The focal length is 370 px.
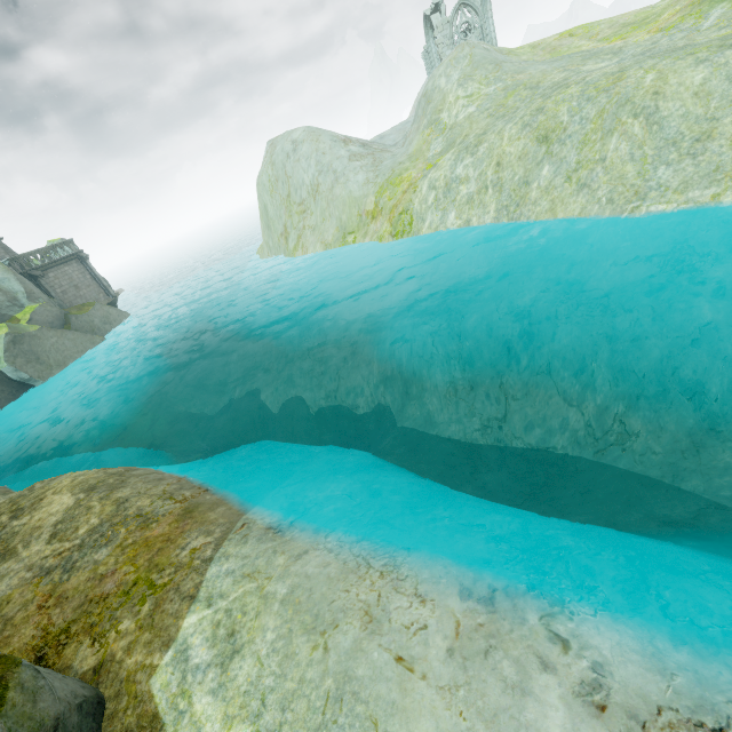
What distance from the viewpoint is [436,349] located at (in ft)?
53.1

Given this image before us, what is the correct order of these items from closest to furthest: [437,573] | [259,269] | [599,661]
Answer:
[599,661], [437,573], [259,269]

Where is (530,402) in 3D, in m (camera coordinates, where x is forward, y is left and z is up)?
(13.96, -6.26, -1.37)

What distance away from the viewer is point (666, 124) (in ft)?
40.9

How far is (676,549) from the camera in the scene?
5.25m

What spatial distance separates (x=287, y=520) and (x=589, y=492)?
9505 mm

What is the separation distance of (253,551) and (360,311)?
17776 mm

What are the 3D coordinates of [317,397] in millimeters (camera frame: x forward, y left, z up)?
(23125, 3071, -1987)

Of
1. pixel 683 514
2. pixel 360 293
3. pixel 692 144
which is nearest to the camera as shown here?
pixel 683 514

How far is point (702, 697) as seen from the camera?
134 inches

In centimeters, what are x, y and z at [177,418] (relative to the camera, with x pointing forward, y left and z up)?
(2902, 1492, -413)

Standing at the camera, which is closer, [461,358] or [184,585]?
[184,585]

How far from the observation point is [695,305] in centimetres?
1014

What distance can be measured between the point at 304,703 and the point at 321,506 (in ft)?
11.4

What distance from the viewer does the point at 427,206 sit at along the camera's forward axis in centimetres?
2039

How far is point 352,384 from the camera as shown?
2177 centimetres

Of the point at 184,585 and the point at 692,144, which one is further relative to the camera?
the point at 692,144

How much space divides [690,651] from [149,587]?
753cm

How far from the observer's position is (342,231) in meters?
26.6

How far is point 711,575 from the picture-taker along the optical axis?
4660 millimetres

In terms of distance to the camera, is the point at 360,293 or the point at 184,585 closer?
the point at 184,585

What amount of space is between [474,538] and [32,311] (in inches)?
1474

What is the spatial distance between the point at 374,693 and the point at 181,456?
1931 cm
